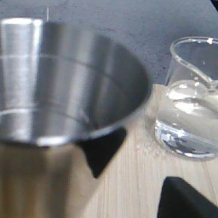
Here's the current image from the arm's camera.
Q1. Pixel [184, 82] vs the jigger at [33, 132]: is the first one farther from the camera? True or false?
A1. true

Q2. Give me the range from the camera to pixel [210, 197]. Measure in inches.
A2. 8.6 inches

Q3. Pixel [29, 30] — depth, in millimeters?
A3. 91 millimeters

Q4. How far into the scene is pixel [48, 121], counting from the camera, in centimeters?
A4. 10.3 centimeters

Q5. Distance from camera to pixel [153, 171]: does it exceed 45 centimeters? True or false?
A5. false

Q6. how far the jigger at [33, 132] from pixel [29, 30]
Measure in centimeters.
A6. 2.9 centimeters

